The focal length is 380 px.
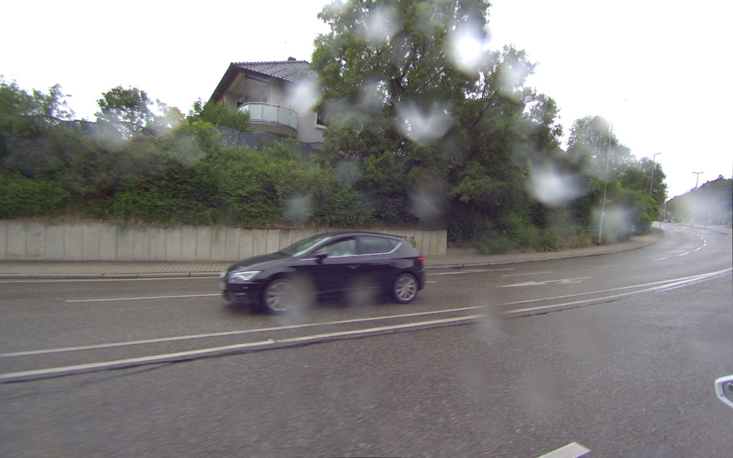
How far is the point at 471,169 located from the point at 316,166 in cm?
713

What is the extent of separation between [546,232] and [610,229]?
12.5 metres

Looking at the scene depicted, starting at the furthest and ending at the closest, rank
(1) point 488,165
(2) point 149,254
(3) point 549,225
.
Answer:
(3) point 549,225 > (1) point 488,165 > (2) point 149,254

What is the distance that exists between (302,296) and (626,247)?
28959mm

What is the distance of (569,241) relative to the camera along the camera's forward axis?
25.5 metres

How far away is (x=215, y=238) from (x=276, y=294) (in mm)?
8292

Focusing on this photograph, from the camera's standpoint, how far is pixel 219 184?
13.9m

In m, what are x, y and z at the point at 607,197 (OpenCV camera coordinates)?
(18.60, -2.53, 29.32)

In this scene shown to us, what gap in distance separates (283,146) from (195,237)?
22.5 ft

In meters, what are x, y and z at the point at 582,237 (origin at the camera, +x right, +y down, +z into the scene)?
(15.00, 0.42, 26.53)

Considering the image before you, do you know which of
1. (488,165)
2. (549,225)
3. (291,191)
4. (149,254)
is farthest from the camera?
(549,225)

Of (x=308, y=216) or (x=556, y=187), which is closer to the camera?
(x=308, y=216)

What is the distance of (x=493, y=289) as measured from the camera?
31.9ft

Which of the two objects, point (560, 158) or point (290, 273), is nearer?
point (290, 273)

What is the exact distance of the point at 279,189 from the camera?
48.7 feet

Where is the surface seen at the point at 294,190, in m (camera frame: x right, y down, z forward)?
(-3.06, -1.63, 15.29)

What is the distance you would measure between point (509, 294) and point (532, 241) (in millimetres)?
15185

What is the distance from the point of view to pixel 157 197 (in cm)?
1319

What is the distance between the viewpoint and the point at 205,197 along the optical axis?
13768mm

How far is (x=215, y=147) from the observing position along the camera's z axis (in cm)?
1501

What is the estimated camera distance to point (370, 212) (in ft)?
55.3

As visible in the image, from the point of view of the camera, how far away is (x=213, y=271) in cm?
1199
